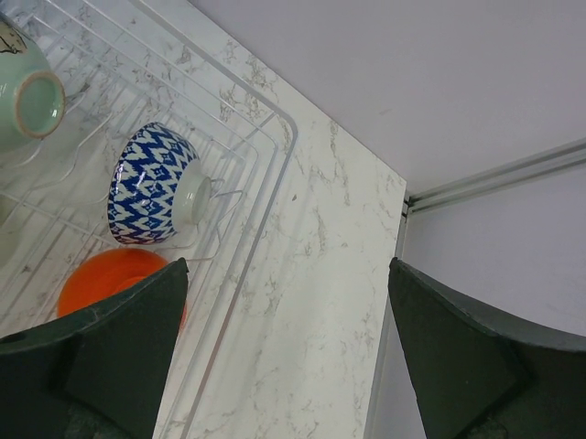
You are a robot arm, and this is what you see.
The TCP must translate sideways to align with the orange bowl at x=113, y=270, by fifteen centimetres left.
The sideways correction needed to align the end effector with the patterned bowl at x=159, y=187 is ten centimetres left.
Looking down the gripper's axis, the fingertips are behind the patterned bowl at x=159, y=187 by thirteen centimetres.
